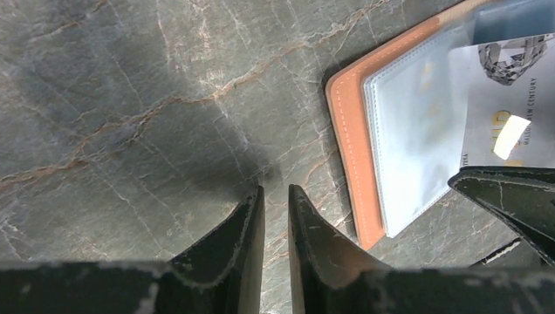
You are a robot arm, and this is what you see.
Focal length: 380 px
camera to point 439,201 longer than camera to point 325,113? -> yes
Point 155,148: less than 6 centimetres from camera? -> no
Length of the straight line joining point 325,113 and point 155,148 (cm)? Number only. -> 6.6
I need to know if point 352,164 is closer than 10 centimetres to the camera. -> no
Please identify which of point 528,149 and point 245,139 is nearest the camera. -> point 245,139
